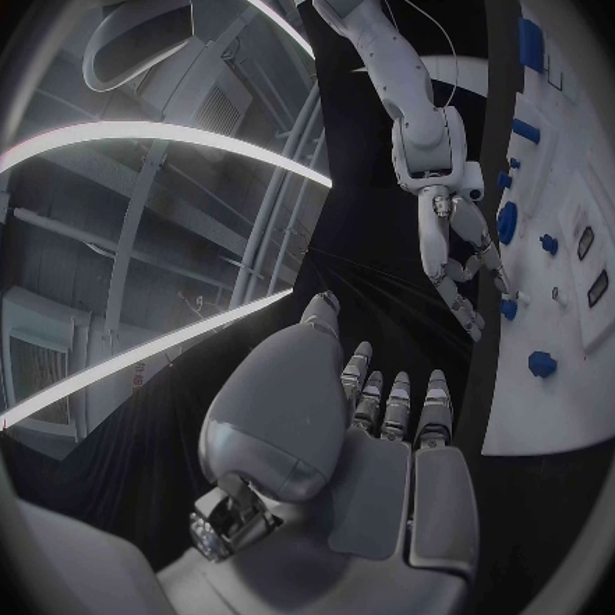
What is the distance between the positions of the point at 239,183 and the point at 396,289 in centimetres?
237.2

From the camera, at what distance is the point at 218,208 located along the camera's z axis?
2258mm

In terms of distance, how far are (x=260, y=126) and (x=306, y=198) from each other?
4.184 feet

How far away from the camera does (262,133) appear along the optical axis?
229.9 centimetres

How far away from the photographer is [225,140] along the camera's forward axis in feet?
4.159

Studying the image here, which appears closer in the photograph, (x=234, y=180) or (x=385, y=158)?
(x=385, y=158)

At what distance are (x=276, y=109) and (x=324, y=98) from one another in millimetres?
1694

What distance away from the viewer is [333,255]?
151.0cm

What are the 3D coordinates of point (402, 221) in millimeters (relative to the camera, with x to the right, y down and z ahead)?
(713, -526, 1279)

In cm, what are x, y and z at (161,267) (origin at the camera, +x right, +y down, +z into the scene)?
(-180.7, -40.5, 193.6)

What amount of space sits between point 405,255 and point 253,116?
8.200ft

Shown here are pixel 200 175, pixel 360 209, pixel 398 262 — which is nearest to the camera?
pixel 398 262

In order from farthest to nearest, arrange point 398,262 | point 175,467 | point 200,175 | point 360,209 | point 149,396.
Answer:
point 200,175
point 360,209
point 398,262
point 149,396
point 175,467

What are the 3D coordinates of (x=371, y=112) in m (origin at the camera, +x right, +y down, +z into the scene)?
(0.448, -1.113, 1.042)

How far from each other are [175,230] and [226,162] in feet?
3.240

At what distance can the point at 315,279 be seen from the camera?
151.2 centimetres

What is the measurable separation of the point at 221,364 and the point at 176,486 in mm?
562

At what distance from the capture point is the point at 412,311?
1.034 meters

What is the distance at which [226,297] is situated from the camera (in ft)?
9.017

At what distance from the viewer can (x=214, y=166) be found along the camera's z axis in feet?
6.753

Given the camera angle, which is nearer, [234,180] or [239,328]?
[239,328]

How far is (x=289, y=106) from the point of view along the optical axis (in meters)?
2.306

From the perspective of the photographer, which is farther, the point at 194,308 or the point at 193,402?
the point at 194,308
